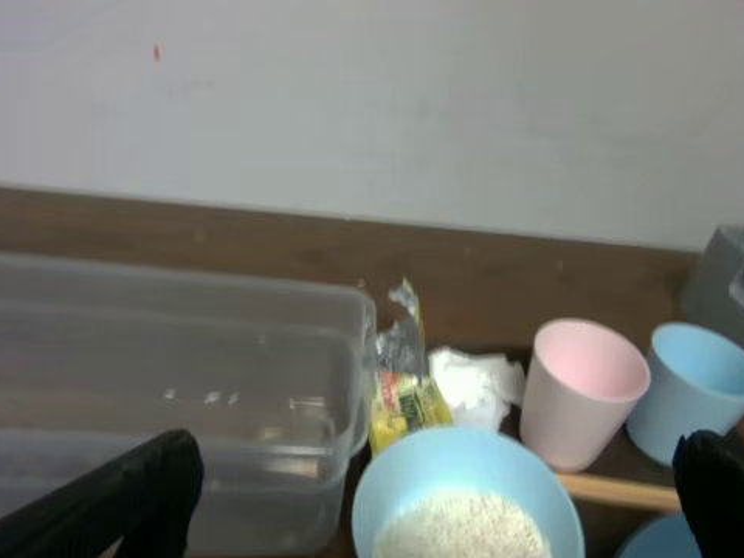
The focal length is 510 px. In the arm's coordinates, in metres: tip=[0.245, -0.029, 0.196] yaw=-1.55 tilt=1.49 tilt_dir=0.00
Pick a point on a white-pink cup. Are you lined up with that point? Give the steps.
White-pink cup: pixel (588, 371)
Where the gripper would land if lowered straight down: below the picture
Offset right in the picture ≈ 0.130 m
Offset up in the picture ≈ 0.207 m
Picture right, in the arm's axes = (cos(yaw), sin(yaw)) = (cos(-1.55), sin(-1.55)) = (0.021, -1.000)
Picture up, in the arm's axes = (-sin(yaw), cos(yaw)) = (1.000, 0.021)
Move = offset right · picture right + offset up · picture up = 0.130 · (0.021, -1.000) + 0.207 · (1.000, 0.021) = (0.210, -0.126) m
Goal = tip + move = (0.245, -0.029) + (0.210, -0.126) = (0.455, -0.155) m
Length of the move = √(0.210² + (-0.126)²) = 0.245 m
Lined up (within 0.02 m)? 0.245 ≥ 0.02, so no
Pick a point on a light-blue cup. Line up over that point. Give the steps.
Light-blue cup: pixel (698, 397)
Where the gripper would land if lowered straight down: below the picture
Offset right in the picture ≈ 0.189 m
Offset up in the picture ≈ 0.172 m
Picture right, in the arm's axes = (cos(yaw), sin(yaw)) = (cos(-1.55), sin(-1.55)) = (0.021, -1.000)
Picture up, in the arm's axes = (-sin(yaw), cos(yaw)) = (1.000, 0.021)
Move = offset right · picture right + offset up · picture up = 0.189 · (0.021, -1.000) + 0.172 · (1.000, 0.021) = (0.176, -0.185) m
Goal = tip + move = (0.245, -0.029) + (0.176, -0.185) = (0.421, -0.214) m
Length of the move = √(0.176² + (-0.185)²) = 0.255 m
Lined up already (within 0.02 m)? 0.255 ≥ 0.02, so no
